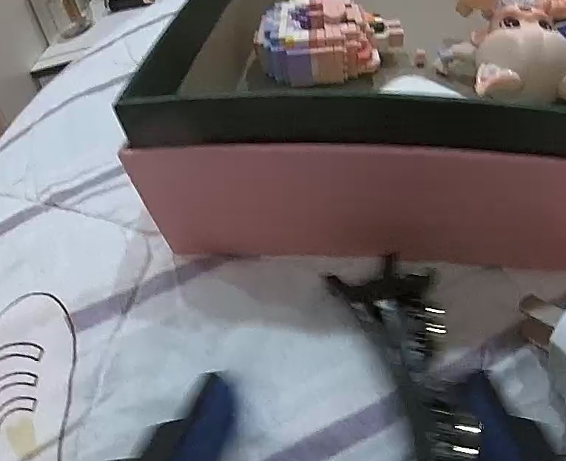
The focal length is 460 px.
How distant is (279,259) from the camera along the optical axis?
0.457 feet

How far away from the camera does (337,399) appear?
0.362ft

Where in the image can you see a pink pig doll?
[516, 50]

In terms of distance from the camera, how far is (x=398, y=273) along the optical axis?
128 mm

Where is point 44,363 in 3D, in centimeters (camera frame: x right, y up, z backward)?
(-7.7, -4.0, -12.7)

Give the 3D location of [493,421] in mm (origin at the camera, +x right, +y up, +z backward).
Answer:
(45, -41, -85)

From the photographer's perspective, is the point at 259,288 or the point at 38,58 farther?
the point at 38,58

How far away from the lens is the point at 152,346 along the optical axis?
12.7 centimetres

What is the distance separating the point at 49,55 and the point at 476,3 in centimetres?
103.3

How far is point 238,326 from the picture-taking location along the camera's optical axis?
0.418ft

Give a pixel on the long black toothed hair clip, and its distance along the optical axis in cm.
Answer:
[427, 406], 10.0 cm

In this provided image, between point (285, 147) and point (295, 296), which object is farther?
point (295, 296)

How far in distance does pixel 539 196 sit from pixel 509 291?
3.3 cm

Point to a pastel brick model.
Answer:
[324,43]

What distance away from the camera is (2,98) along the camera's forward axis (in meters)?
0.817

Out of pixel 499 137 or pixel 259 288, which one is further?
pixel 259 288

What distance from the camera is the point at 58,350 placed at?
129 mm

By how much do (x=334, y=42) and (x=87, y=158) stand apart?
0.372ft

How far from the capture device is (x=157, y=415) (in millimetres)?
114

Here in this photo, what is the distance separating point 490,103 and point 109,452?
129mm
